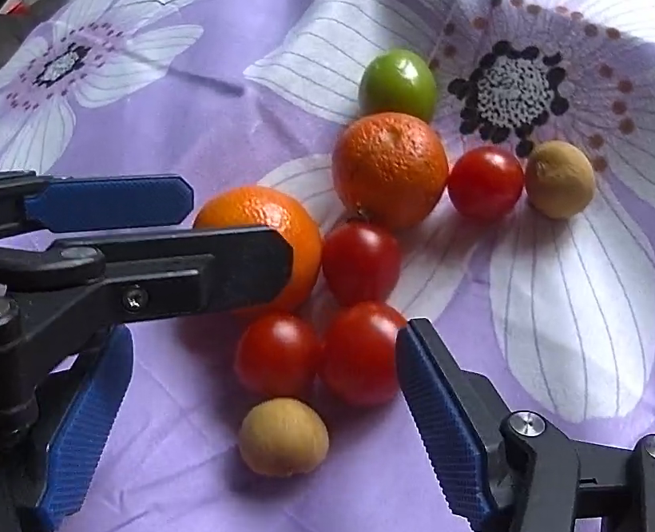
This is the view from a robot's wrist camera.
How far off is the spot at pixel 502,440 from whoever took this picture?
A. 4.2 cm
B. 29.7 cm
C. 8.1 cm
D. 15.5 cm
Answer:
C.
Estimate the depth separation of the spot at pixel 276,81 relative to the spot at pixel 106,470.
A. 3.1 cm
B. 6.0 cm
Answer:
B.
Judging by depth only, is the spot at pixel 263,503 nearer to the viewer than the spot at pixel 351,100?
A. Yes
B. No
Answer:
A.
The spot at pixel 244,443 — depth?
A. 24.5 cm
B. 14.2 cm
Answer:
B.
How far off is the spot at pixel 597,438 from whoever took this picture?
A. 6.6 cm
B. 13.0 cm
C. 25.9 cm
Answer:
B.
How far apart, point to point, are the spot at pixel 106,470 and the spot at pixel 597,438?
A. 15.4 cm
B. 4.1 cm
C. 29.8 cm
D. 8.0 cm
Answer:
A.
